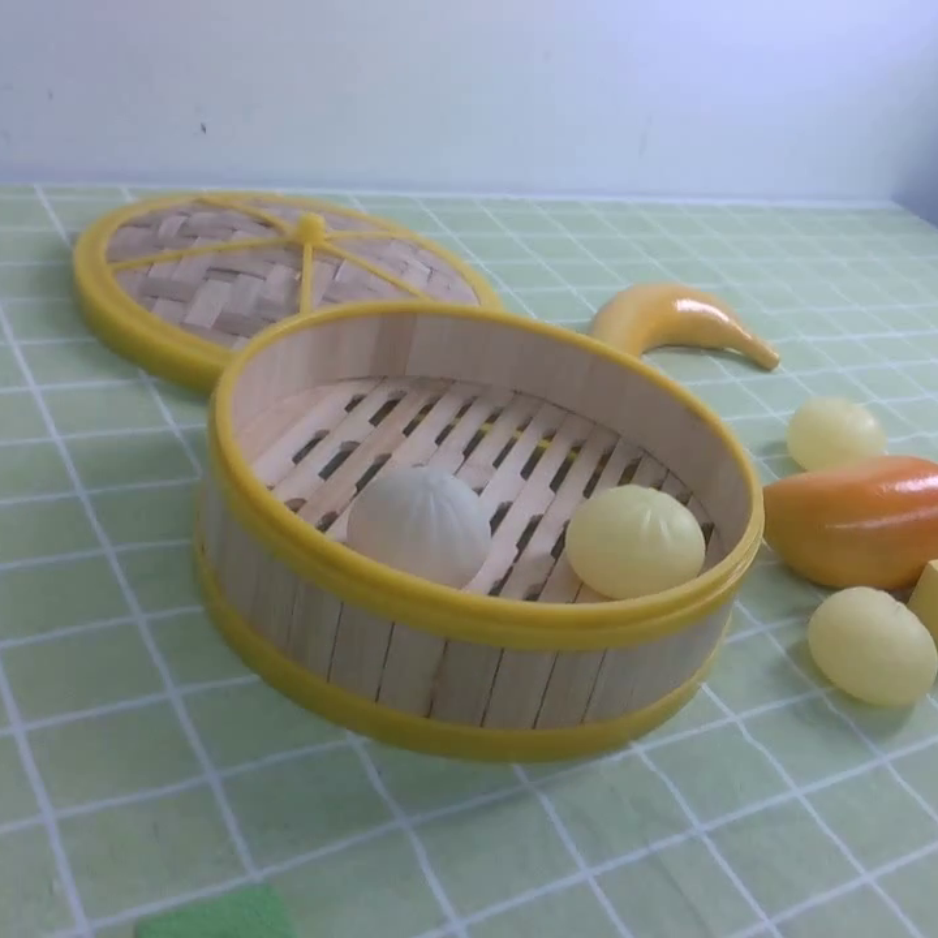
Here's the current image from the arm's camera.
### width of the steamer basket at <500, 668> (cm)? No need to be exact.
20 cm

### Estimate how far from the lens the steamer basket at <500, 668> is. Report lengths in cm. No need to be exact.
39 cm

